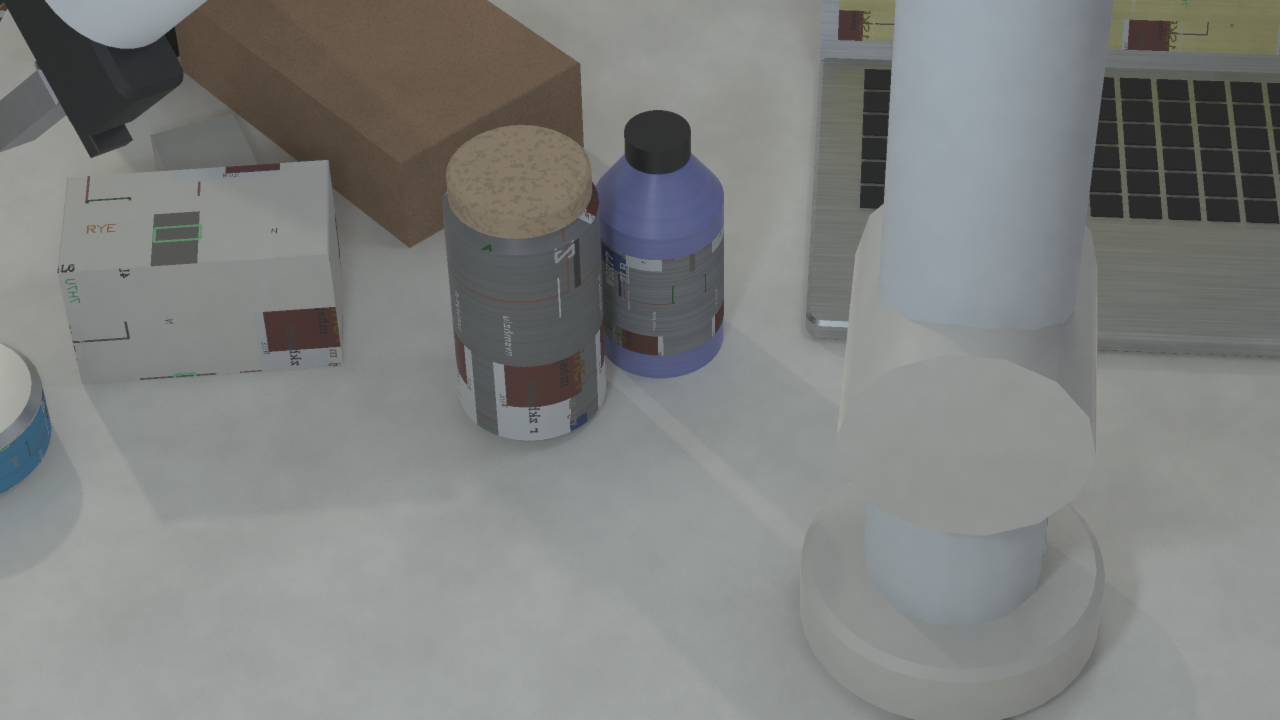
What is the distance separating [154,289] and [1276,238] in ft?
1.777

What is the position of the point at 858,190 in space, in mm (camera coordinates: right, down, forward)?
(109, -85, 1384)

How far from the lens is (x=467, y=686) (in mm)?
1173

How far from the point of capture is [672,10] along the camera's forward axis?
4.970 feet

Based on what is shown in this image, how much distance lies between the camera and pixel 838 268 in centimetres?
134.2

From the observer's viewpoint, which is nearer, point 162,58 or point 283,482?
point 162,58

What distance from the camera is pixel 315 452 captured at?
1.275 metres

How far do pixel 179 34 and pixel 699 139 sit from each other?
28.2cm

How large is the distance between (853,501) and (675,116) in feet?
0.637

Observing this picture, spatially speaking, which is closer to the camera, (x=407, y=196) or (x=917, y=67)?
(x=917, y=67)

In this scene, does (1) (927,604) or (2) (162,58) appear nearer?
(2) (162,58)

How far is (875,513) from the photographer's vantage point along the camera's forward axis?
113.5 centimetres

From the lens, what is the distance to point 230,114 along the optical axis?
1.413 meters

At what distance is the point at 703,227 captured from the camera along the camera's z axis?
1.251m

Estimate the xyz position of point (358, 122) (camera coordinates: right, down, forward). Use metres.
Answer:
(-0.139, -0.117, 1.360)

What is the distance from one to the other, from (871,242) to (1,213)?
51.4cm

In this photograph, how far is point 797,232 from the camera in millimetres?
1380
